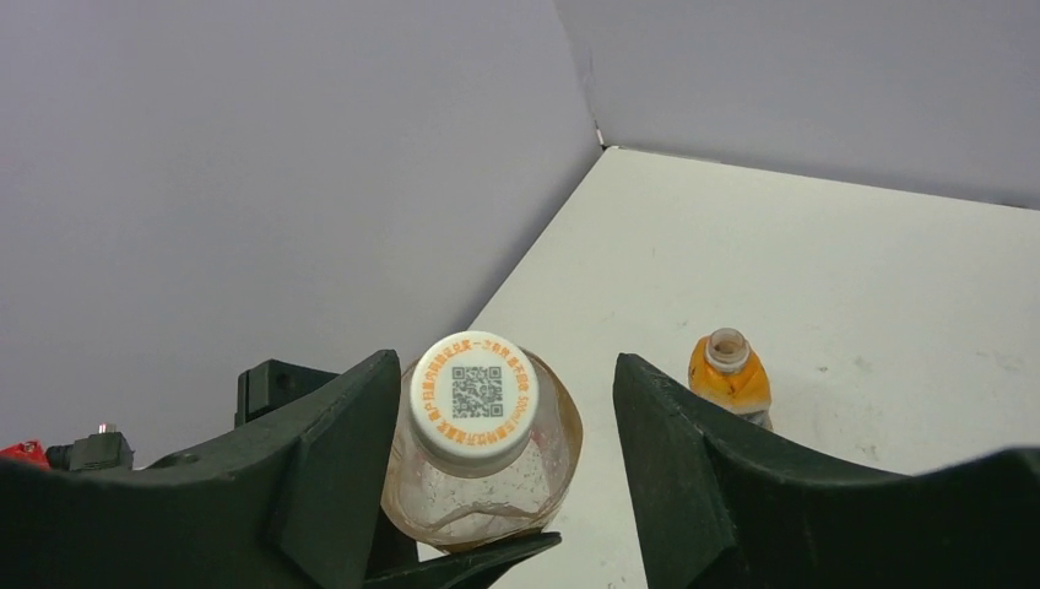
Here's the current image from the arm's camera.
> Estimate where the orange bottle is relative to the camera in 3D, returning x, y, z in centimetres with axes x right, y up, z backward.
(16.2, -6.1, -40.6)
